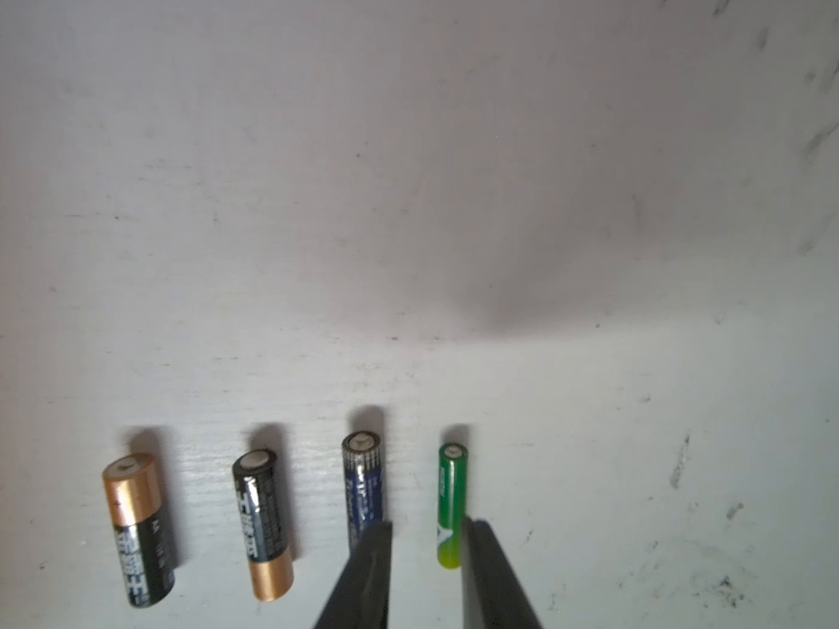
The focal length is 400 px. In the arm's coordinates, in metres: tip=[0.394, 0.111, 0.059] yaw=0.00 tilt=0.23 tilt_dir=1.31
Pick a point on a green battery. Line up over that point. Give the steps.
Green battery: pixel (449, 504)
Where the gripper would land: (414, 433)
Gap right in the image ~ 0.012 m
Gap up in the image ~ -0.021 m
Image right, in the arm's axes = (cos(yaw), sin(yaw)) = (cos(0.00), sin(0.00)) = (1.000, 0.000)
Image up, in the arm's axes = (-sin(yaw), cos(yaw)) = (0.000, 1.000)
Move = gap right * image right + gap up * image up = 0.012 * (1.000, 0.000) + (-0.021) * (0.000, 1.000) = (0.012, -0.021) m
Goal = tip + move = (0.394, 0.111) + (0.012, -0.021) = (0.406, 0.090) m
Length of the move = sqrt(0.012**2 + (-0.021)**2) = 0.024 m
Already lined up (within 0.02 m)? 0.024 >= 0.02, so no
